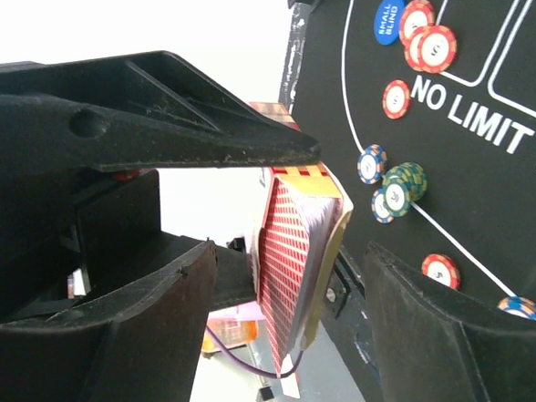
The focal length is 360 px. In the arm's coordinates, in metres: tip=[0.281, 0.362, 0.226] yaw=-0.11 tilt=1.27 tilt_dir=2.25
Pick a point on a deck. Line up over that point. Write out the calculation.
Deck: at (290, 271)
Going straight down, the gripper lands at: (288, 248)
Gap right in the image ≈ 0.029 m
Gap up in the image ≈ 0.001 m
Image right, in the arm's axes = (cos(yaw), sin(yaw)) = (cos(-0.11), sin(-0.11)) = (0.994, -0.110)
Image up, in the arm's axes = (-sin(yaw), cos(yaw)) = (0.110, 0.994)
Move = gap right · image right + gap up · image up = 0.029 · (0.994, -0.110) + 0.001 · (0.110, 0.994) = (0.029, -0.002) m
Goal = tip + move = (0.281, 0.362) + (0.029, -0.002) = (0.310, 0.360) m
Distance to move = √(0.029² + (-0.002)²) = 0.029 m
Lined up before moving (within 0.02 m)? 0.029 ≥ 0.02, so no
